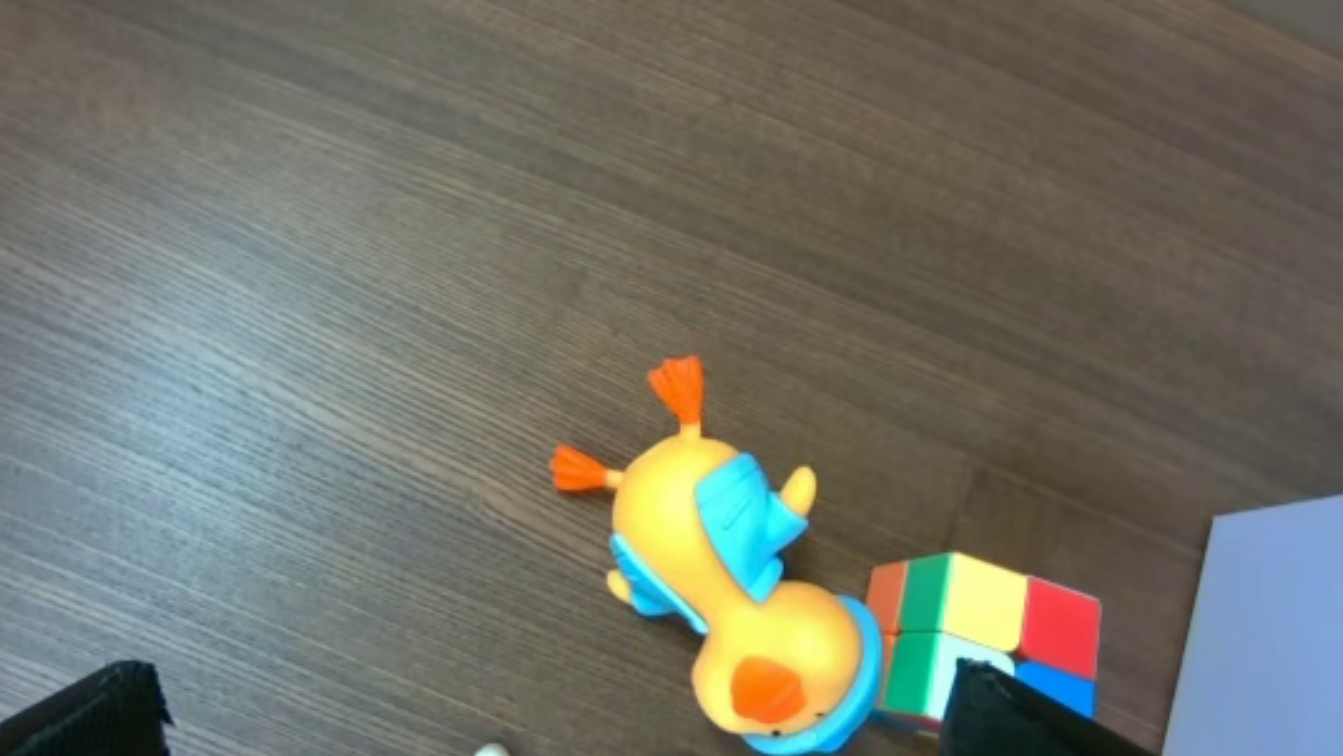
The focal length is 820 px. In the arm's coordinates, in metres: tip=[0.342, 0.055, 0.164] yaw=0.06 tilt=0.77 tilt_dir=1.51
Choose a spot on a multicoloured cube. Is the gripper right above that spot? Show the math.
Multicoloured cube: pixel (962, 611)
Where the gripper would land: (491, 684)
Error right in the picture ≈ 0.135 m
Error up in the picture ≈ 0.021 m
Picture right, in the arm's axes = (cos(yaw), sin(yaw)) = (cos(0.06), sin(0.06)) = (0.998, 0.060)
Picture up, in the arm's axes = (-sin(yaw), cos(yaw)) = (-0.060, 0.998)
Move = error right * picture right + error up * picture up = 0.135 * (0.998, 0.060) + 0.021 * (-0.060, 0.998) = (0.133, 0.029) m
Goal = tip + move = (0.342, 0.055) + (0.133, 0.029) = (0.475, 0.084) m
Length of the move = sqrt(0.133^2 + 0.029^2) = 0.136 m
Lined up (within 0.02 m)? 0.136 >= 0.02, so no
